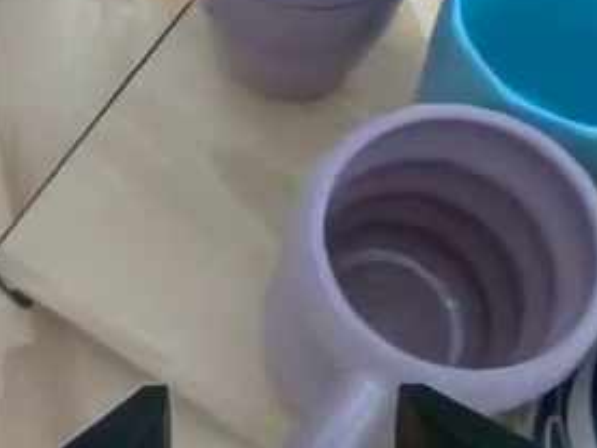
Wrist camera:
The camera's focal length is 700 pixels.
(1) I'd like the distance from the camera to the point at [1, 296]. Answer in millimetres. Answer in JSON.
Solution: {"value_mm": 320}
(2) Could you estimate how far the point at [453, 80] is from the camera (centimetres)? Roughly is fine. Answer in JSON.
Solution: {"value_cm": 23}
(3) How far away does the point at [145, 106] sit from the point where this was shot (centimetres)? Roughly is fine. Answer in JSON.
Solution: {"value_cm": 31}
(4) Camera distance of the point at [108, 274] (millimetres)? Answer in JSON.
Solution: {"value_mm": 280}
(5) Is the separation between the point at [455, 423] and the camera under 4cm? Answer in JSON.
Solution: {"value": false}
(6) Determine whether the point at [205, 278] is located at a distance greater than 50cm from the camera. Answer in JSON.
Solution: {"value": false}
